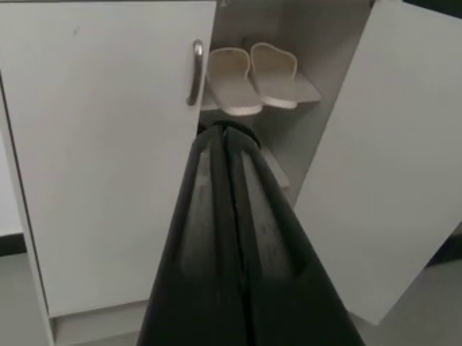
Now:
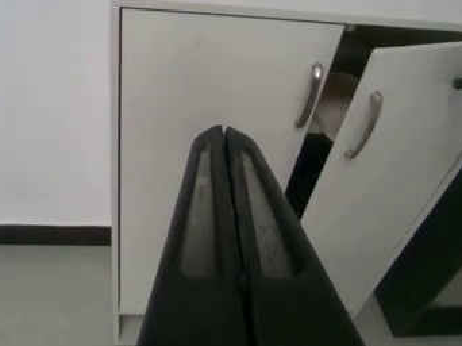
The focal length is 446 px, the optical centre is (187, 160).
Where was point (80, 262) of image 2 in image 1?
[5, 274]
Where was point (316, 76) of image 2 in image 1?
[198, 53]
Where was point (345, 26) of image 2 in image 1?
[217, 1]
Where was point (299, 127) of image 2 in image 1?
[191, 105]
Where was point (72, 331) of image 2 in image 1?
[4, 345]
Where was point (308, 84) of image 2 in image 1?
[192, 61]
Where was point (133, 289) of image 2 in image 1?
[58, 291]
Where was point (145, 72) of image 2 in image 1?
[24, 66]
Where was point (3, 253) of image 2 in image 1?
out of view
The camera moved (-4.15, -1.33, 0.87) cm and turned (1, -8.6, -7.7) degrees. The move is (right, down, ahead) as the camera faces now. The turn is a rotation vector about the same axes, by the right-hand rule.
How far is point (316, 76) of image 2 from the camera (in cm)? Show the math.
Match in image 1: (198, 53)
Lens distortion: small
With the camera's turn undone = (198, 53) rotated by (-1, 8.6, 7.7) degrees = (279, 66)
Parallax in x = 279 − 316 = -37 px
Pixels from centre = 279 − 187 = 92 px
Depth = (focal length × move right − pixels from centre × move ahead) ÷ parallax = (446 × (-4.15) − 92 × 0.87) ÷ (-37) = (-1850.9 − 80.04) ÷ (-37) = -1930.94 ÷ (-37) = 52.2 cm
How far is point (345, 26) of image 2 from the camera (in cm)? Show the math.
Match in image 1: (217, 1)
Lens distortion: small
With the camera's turn undone = (217, 1) rotated by (-1, 8.6, 7.7) degrees = (306, 16)
Parallax in x = 306 − 345 = -39 px
Pixels from centre = 306 − 187 = 119 px
Depth = (focal length × move right − pixels from centre × move ahead) ÷ parallax = (446 × (-4.15) − 119 × 0.87) ÷ (-39) = (-1850.9 − 103.53) ÷ (-39) = -1954.43 ÷ (-39) = 50.1 cm
